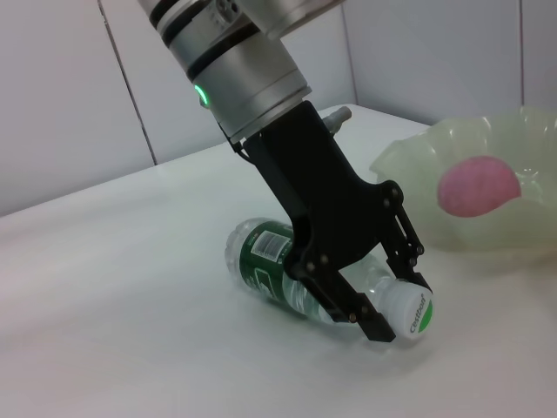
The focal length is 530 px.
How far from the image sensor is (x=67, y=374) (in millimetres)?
403

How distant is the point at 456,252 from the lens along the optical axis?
43.8 centimetres

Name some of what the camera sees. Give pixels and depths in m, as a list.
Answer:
- pale green wavy-edged fruit plate (461, 233): 0.412 m
- pink peach (478, 185): 0.421 m

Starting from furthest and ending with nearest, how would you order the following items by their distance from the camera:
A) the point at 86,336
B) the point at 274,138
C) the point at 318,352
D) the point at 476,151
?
the point at 476,151 → the point at 86,336 → the point at 318,352 → the point at 274,138

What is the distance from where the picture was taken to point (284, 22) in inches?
9.66

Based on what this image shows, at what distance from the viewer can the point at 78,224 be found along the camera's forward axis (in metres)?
0.670

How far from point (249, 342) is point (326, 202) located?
149 mm

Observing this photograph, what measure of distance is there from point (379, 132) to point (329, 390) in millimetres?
480

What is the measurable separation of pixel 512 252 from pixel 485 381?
14.3 cm

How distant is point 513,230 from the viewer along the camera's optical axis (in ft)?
1.293

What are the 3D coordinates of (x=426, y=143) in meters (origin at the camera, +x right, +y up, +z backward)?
(0.146, 0.069, -0.546)

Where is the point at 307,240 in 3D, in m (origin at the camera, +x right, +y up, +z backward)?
(0.013, -0.017, -0.294)

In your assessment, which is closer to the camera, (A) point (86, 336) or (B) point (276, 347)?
(B) point (276, 347)

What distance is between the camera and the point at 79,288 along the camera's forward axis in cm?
52.0

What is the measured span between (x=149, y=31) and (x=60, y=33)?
0.391ft

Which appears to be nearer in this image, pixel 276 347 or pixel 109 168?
pixel 276 347

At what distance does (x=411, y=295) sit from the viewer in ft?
1.052

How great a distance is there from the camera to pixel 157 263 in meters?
0.532
